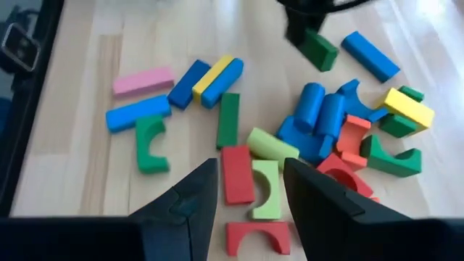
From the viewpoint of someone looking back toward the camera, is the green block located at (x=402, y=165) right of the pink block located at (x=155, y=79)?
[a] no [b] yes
[a] no
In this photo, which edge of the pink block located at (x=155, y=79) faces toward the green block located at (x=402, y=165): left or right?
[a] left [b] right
[b] right
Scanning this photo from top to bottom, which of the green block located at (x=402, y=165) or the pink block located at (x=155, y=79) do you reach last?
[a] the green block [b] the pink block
[a] the green block
